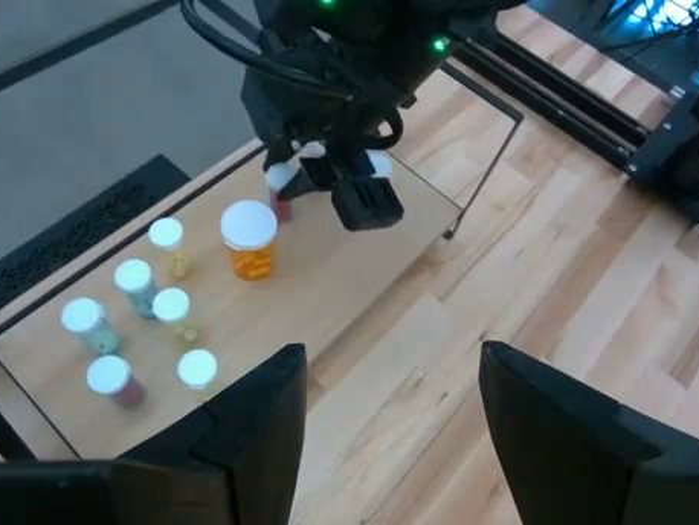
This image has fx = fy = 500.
**Question:** Tell me how wide the white round cap at 107,374 is. I need it in m. Roughly is fine.
**Answer:** 0.03 m.

**Question:** What's the distance from my viewpoint to the white round cap at 107,374 in m? Roughly is fine.
**Answer:** 0.34 m.

